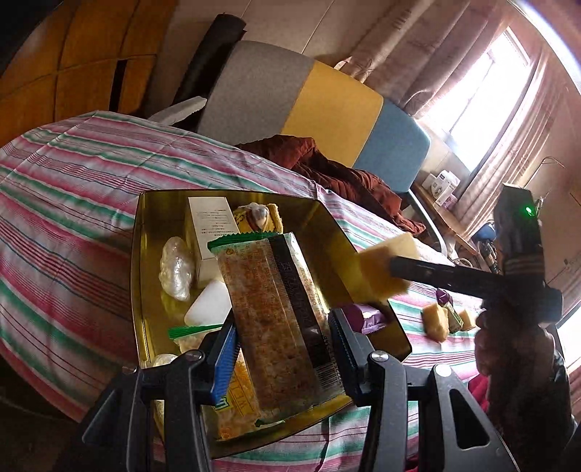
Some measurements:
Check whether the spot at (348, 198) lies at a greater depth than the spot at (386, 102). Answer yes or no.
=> no
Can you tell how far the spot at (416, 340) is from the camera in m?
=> 0.321 m
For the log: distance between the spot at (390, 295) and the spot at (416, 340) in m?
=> 0.216 m
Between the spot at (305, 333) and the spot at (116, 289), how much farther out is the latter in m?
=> 0.081 m
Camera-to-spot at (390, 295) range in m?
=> 0.190 m
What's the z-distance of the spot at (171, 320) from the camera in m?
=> 0.195 m
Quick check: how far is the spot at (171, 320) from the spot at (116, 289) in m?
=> 0.072 m
